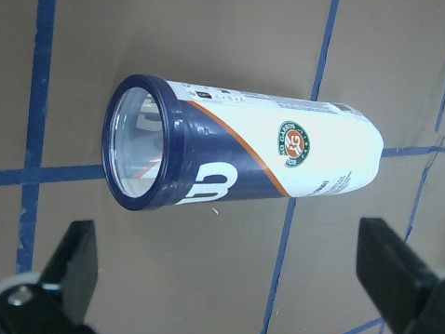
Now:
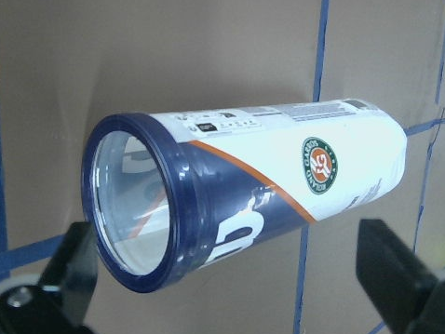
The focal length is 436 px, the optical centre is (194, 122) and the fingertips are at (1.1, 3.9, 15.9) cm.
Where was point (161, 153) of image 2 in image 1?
[164, 103]
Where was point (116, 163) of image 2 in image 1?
[133, 114]
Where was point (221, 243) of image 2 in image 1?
[199, 182]
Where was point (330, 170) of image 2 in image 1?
[301, 150]
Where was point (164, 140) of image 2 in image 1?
[168, 96]
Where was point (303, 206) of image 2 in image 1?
[274, 173]
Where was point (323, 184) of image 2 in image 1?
[294, 160]
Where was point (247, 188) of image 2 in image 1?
[227, 145]
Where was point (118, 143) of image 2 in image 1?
[137, 100]
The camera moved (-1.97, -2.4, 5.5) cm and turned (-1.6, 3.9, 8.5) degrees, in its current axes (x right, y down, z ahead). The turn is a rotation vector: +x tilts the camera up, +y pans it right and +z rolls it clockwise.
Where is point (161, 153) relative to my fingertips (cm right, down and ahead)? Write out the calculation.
In image 1: (164, 103)
Lens distortion: small
Without the rotation = (164, 103) rotated by (1.6, -3.9, -8.5) degrees = (131, 98)
Shift in y = 98 - 153 = -55 px
Pixels from centre = 98 - 122 = -24 px
Depth = (focal length · move down - pixels from centre · move ahead) / shift = (436 · (-2.4) - (-24) · 5.5) / (-55) = (-1046.4 - (-132)) / (-55) = -914.4 / (-55) = 16.6 cm
Right of the camera = (x - centre x) · depth / focal length = (161 - 194) · 16.6 / 436 = -1.3 cm
Down from the camera = (y - centre y) · depth / focal length = (153 - 122) · 16.6 / 436 = 1.2 cm
Offset = (right, down, depth) - fingertips = (-1.3, 1.2, 16.6) - (1.1, 3.9, 15.9) = (-2.4, -2.7, 0.7) cm
Is that point where the fingertips would close? no
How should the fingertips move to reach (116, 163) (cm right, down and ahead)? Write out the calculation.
In image 1: (133, 114)
Lens distortion: small
Without the rotation = (133, 114) rotated by (1.6, -3.9, -8.5) degrees = (101, 113)
Shift in y = 113 - 163 = -50 px
Pixels from centre = 113 - 122 = -9 px
Depth = (focal length · move down - pixels from centre · move ahead) / shift = (436 · (-2.4) - (-9) · 5.5) / (-50) = (-1046.4 - (-49.5)) / (-50) = -996.9 / (-50) = 19.9 cm
Right of the camera = (x - centre x) · depth / focal length = (116 - 194) · 19.9 / 436 = -3.6 cm
Down from the camera = (y - centre y) · depth / focal length = (163 - 122) · 19.9 / 436 = 1.9 cm
Offset = (right, down, depth) - fingertips = (-3.6, 1.9, 19.9) - (1.1, 3.9, 15.9) = (-4.7, -2.0, 4.0) cm
Is that point where the fingertips would close? no
